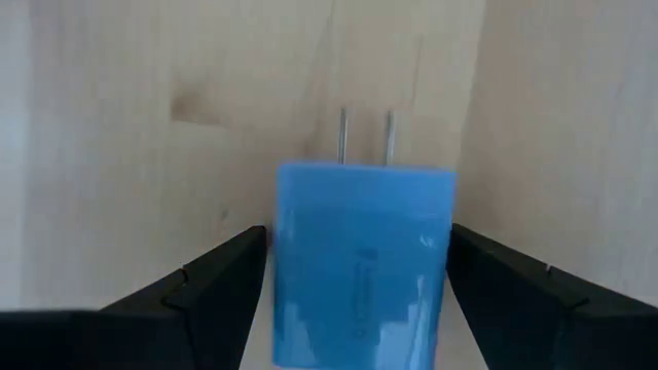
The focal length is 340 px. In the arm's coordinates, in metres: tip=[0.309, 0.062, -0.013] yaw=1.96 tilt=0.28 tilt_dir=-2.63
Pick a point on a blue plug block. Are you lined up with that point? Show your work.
Blue plug block: pixel (362, 261)
Going straight down, the gripper lands at: (360, 240)
Offset right in the image ≈ 0.000 m
Offset up in the image ≈ -0.001 m
Image right, in the arm's axes = (cos(yaw), sin(yaw)) = (cos(1.96), sin(1.96)) = (-0.379, 0.925)
Image up, in the arm's axes = (-sin(yaw), cos(yaw)) = (-0.925, -0.379)
Move = offset right × image right + offset up × image up = 0.000 × (-0.379, 0.925) + (-0.001) × (-0.925, -0.379) = (0.001, 0.000) m
Target = tip + move = (0.309, 0.062) + (0.001, 0.000) = (0.310, 0.062) m
Length of the move = √(0.001² + 0.000²) = 0.001 m
Lined up (within 0.02 m)? 0.001 < 0.02, so yes
